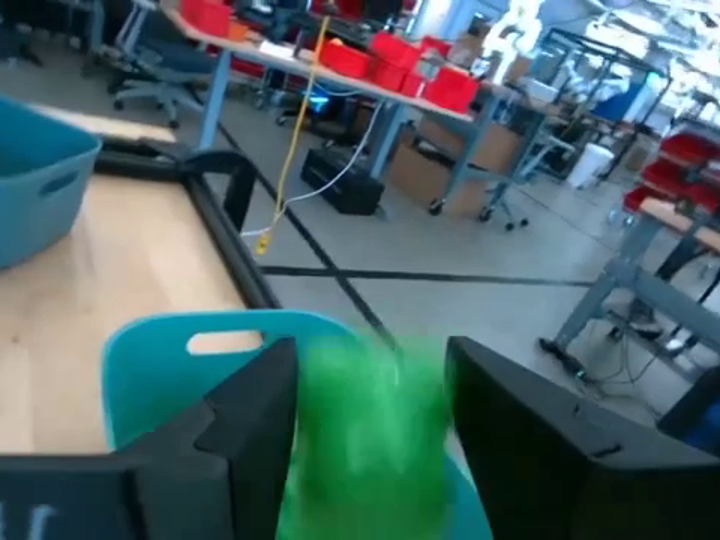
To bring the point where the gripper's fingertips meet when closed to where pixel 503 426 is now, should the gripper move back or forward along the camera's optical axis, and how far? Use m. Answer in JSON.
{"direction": "back", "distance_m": 0.029}

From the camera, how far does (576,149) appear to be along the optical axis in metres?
5.132

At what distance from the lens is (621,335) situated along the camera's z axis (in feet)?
8.839

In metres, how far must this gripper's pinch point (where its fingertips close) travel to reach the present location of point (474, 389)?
0.026

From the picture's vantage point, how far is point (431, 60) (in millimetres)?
2943

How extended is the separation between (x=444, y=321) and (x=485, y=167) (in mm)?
1644

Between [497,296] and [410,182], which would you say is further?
[410,182]

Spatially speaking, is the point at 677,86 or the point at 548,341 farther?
the point at 677,86

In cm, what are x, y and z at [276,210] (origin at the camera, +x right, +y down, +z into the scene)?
(-45.4, -32.0, 260.2)

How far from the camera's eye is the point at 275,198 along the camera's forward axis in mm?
2745

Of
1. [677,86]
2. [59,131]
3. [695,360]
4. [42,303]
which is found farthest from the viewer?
[677,86]

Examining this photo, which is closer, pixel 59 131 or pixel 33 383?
pixel 33 383

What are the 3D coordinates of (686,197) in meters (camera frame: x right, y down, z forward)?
(1.467, -0.328, 2.288)

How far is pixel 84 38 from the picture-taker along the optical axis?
11.609 feet

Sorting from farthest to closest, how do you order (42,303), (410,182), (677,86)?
(677,86)
(410,182)
(42,303)

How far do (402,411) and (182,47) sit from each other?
360.6cm

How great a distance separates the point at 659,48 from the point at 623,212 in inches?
62.55

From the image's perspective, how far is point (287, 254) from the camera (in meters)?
2.253

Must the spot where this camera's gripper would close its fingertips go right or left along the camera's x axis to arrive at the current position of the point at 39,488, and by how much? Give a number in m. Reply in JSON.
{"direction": "left", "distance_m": 0.026}

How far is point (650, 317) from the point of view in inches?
92.58

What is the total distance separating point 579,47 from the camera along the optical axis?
14.269 ft

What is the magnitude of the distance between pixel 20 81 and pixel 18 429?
3426 mm

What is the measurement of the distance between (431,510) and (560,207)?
17.766 feet

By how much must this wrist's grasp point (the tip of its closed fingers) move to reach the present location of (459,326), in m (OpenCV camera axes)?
(0.450, 0.240, 2.162)

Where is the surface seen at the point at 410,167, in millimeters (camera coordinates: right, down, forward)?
(357, -746, 3567)

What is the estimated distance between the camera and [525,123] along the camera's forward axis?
347.4cm
